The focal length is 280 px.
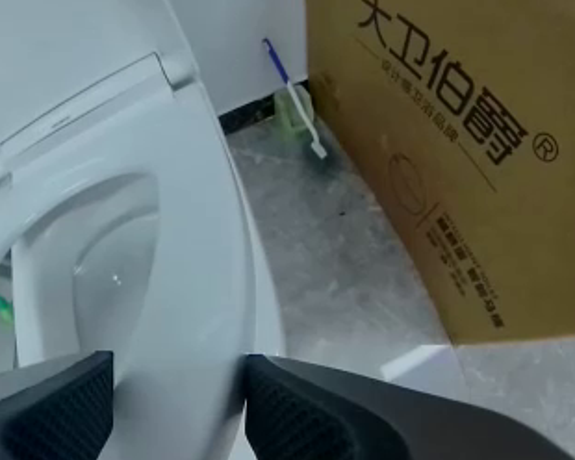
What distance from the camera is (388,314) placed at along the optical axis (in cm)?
66.4

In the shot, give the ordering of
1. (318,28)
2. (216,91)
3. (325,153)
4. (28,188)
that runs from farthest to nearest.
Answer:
(325,153)
(216,91)
(318,28)
(28,188)

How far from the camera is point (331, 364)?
626 mm

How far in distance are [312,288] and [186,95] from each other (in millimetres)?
515

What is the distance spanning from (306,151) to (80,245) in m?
0.654

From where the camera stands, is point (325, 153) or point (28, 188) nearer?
point (28, 188)

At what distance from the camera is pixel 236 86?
0.711 m

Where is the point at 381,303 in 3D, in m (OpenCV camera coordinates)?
(0.221, 0.167, 0.674)

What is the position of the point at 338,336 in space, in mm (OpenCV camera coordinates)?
(123, 239, 649)

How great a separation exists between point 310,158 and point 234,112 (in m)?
0.261

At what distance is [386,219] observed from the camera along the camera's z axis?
0.744 m

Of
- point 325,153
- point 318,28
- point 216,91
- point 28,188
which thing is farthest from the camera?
point 325,153

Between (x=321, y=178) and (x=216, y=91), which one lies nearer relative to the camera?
(x=216, y=91)

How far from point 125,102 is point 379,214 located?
2.094ft

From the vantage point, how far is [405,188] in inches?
24.02

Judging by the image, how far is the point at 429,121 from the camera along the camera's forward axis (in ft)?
1.472

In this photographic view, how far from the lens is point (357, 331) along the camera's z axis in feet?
2.140

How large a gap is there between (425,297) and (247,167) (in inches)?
22.56

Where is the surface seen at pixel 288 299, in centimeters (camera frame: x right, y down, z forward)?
(0.6, 16.5, 67.9)

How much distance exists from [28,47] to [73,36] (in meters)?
0.063

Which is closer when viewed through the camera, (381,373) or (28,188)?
(28,188)

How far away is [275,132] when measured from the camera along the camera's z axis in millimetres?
856

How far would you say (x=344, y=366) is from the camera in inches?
24.59
